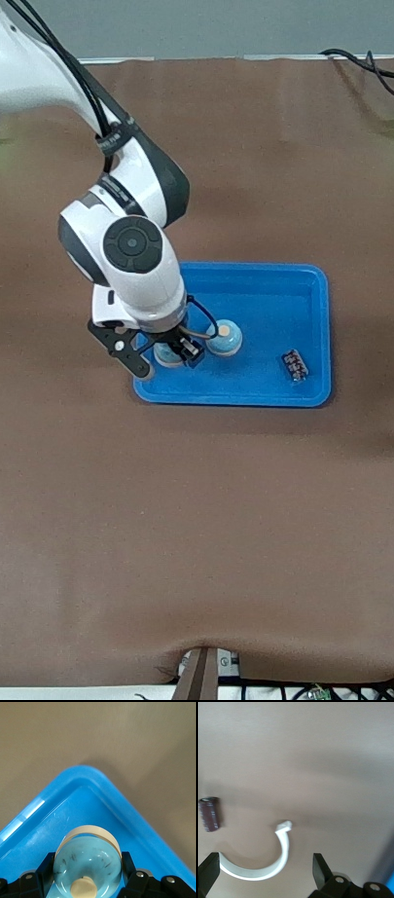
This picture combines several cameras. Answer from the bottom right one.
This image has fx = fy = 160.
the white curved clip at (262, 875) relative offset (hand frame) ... 1.8 cm to the left, 10.8 cm down, 16.1 cm forward
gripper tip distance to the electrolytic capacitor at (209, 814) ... 17.3 cm
